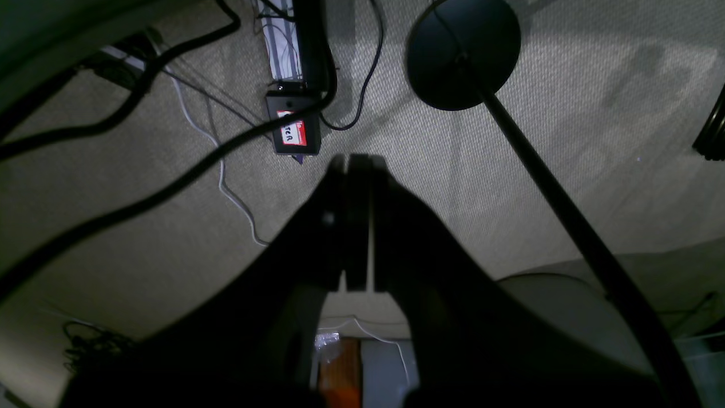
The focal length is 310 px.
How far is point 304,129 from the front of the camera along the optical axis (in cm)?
61.4

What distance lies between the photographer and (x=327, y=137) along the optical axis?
2.195ft

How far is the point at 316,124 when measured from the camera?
2.005ft

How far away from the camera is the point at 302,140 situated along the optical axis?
2.069 ft

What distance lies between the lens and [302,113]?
58.9 centimetres

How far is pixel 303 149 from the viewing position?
645 mm
